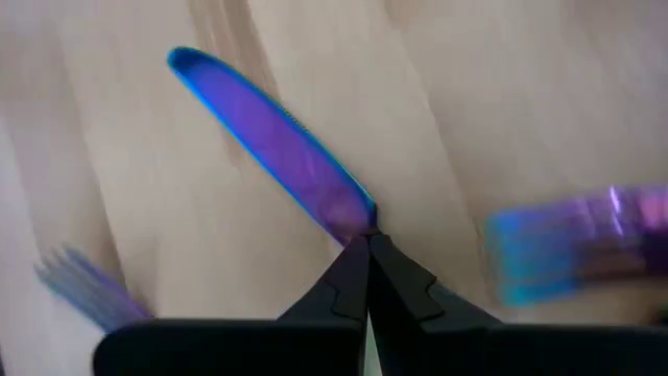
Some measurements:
### For the blade, is its width over 1.5 inches? Return a boolean.
false

### Tell me the distance between the camera and the blade. [inches]
4.2 inches

### Tell me the actual length of the blade. [inches]
3.4 inches

